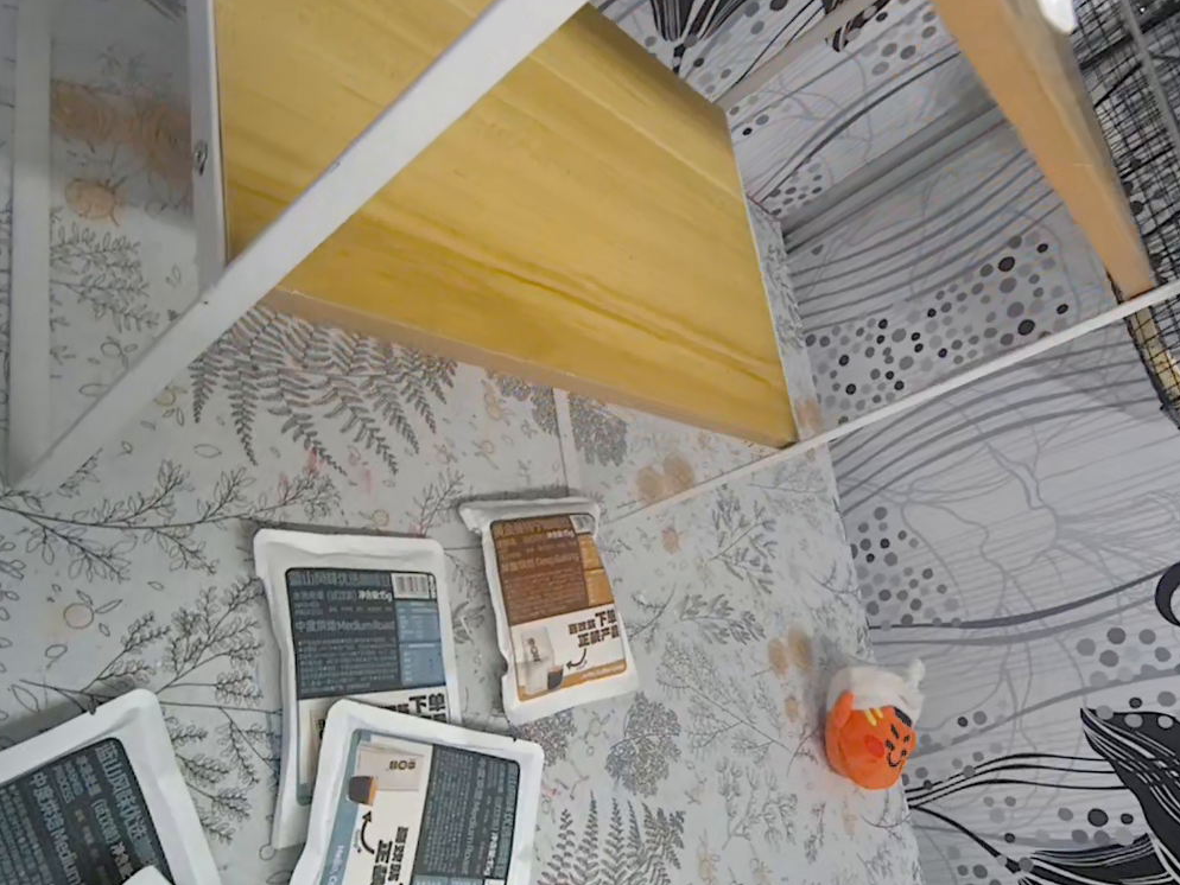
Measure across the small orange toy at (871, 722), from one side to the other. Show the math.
Physical span: about 7.0 cm
Edges: (827, 719), (913, 726)
Span in pixels = sqrt((913 - 827)^2 + (726 - 719)^2) = 86 px
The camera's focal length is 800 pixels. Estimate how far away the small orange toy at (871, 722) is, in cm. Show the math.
Distance from the camera = focal length * physical span / span in pixels = 800 * 7.0 / 86 = 65.1 cm
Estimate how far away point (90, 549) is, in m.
0.306
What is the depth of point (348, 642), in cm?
36.2
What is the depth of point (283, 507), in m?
0.371
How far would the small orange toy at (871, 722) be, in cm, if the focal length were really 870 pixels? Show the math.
Distance from the camera = focal length * physical span / span in pixels = 870 * 7.0 / 86 = 70.8 cm
